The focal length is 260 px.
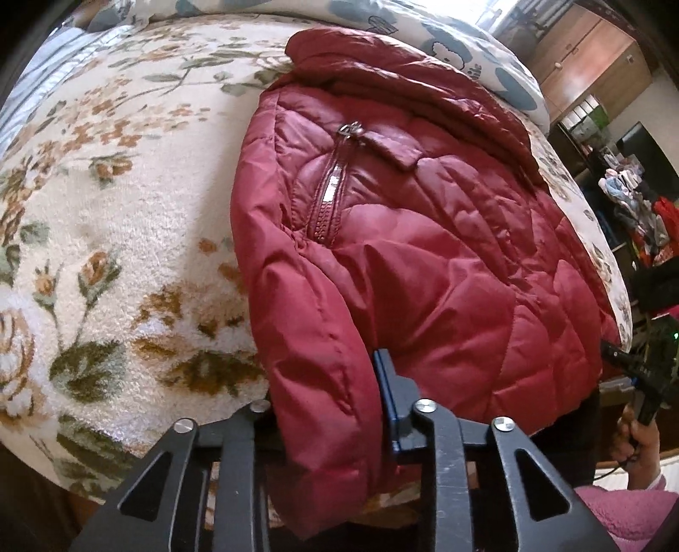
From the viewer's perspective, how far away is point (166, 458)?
51 mm

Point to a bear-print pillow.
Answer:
(467, 55)

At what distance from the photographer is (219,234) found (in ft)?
0.494

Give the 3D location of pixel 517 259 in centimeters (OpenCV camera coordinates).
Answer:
(14.7, -2.0, 18.3)

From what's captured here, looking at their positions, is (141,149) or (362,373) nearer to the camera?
(362,373)

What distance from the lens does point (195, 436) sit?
62mm

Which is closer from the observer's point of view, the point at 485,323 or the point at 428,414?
the point at 428,414

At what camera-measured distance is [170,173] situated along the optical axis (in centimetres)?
15.8

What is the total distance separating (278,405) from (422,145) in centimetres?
23.2

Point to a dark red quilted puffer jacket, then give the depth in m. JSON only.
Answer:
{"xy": [408, 238], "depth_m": 0.147}

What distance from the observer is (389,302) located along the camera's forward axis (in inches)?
4.83

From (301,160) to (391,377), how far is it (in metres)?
0.141

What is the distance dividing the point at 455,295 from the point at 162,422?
0.165m

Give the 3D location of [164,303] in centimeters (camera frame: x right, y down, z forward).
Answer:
(-9.8, 1.1, 12.1)

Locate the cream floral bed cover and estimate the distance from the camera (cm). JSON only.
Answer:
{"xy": [119, 221], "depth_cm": 12.9}

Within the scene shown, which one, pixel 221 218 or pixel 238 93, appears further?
pixel 238 93

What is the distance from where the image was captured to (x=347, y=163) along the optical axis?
170 millimetres

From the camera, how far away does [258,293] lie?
0.095 m

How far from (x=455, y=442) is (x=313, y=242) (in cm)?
11.0

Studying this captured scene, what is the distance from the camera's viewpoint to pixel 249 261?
10.2cm
